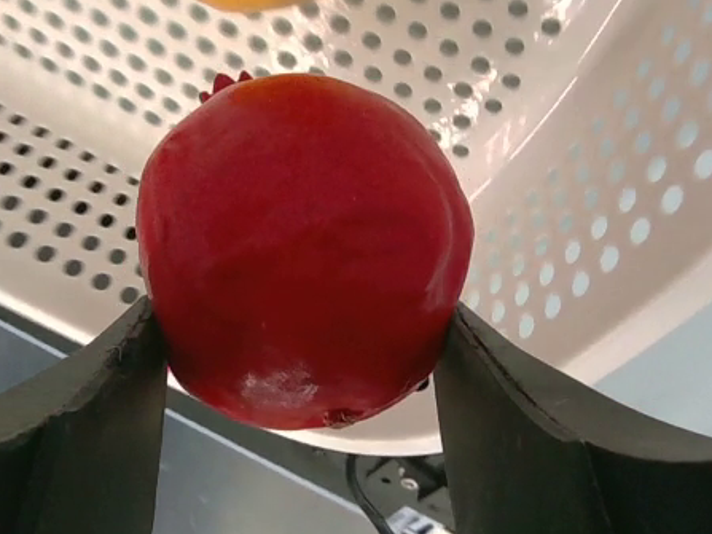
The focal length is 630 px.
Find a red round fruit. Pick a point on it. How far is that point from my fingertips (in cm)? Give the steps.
Where the fingertips would meet: pixel (306, 304), depth ≈ 14.9 cm
Red round fruit: pixel (305, 246), depth ≈ 11.0 cm
Ahead = object depth - fingertip depth = 11.0 - 14.9 = -3.9 cm
Right of the fingertips ≈ 0.0 cm
Down from the fingertips ≈ -1.5 cm
Straight-line distance = sqrt(ahead^2 + right^2 + down^2) = sqrt((-3.9)^2 + 0.0^2 + (-1.5)^2) = 4.2 cm
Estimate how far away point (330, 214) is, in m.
0.110
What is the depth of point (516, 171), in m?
0.219
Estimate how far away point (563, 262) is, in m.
0.188
